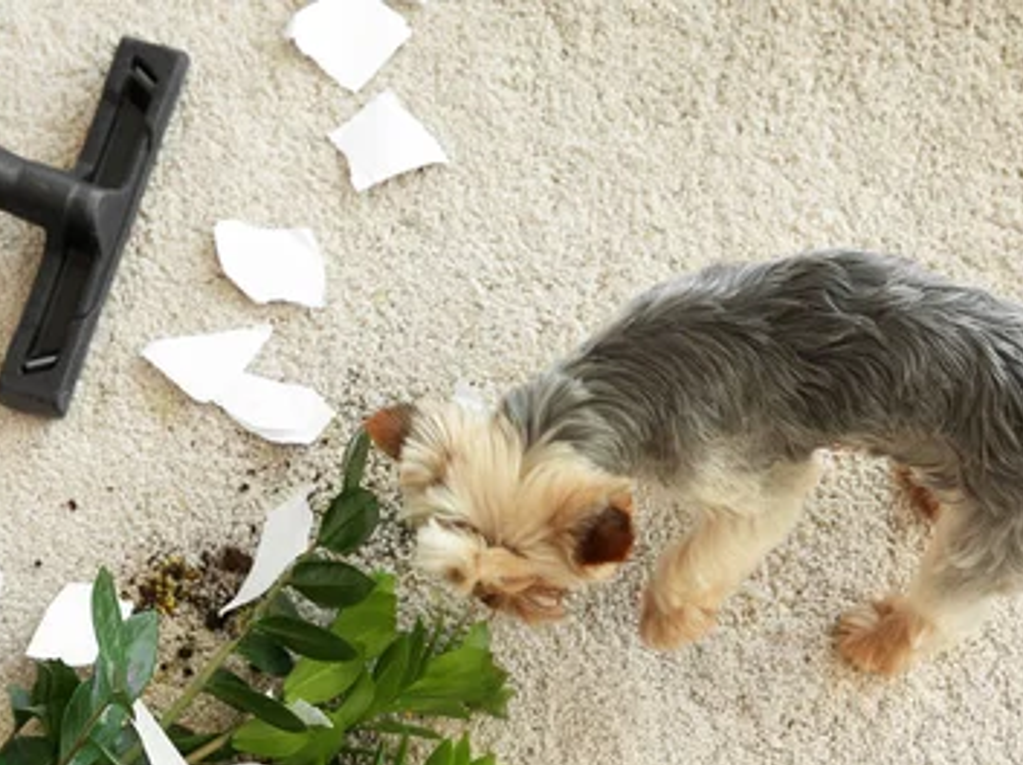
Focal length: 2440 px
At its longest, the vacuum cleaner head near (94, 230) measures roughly 0.27 m.
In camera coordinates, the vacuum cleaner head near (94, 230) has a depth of 1.70 m.
